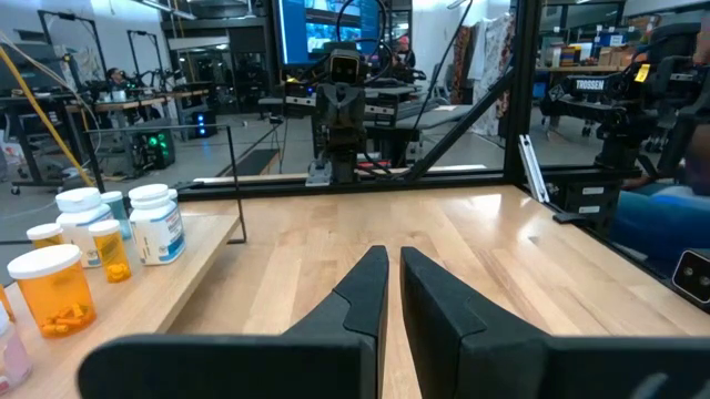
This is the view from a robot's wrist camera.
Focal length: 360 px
1. Check whether the distance from the camera to the bottles located at [100, 239] is below 670 mm. True or false?
True.
2. What's the depth to point [318, 298] in mm? Just the number.
405
3. From where the camera stands, is point [525, 116] or point [137, 137] closer?
point [525, 116]
4. For this image, determine the depth of point [472, 172]. Use mm. Just the number.
793
5. Compute the depth difference, point [643, 121] minus point [692, 286]. Use mm. Just the number.
335
6. What is the depth value of point [61, 106] in mm? Just the number.
3597
7. How far is the bottles located at [100, 239] located from point [61, 106] in mm? Just the number.
4372
